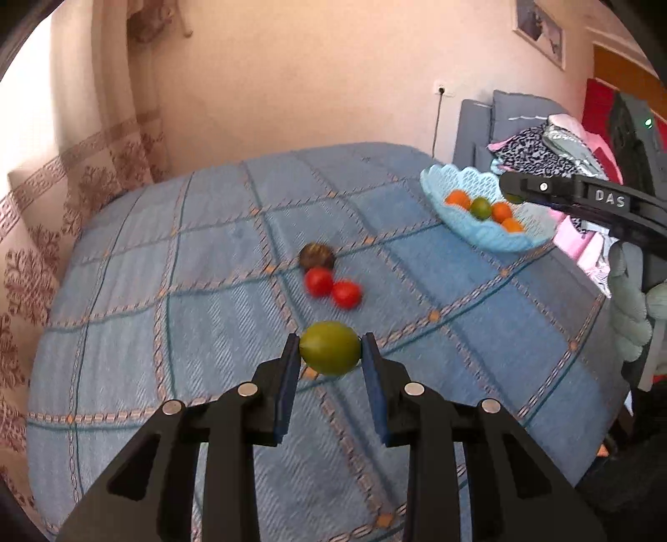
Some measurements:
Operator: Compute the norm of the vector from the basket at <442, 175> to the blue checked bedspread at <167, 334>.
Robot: 432 millimetres
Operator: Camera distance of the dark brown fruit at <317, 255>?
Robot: 261 millimetres
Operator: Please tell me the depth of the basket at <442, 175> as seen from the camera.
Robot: 366 millimetres
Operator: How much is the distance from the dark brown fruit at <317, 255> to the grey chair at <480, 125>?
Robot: 1662 millimetres
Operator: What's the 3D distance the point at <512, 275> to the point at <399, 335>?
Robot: 177 millimetres
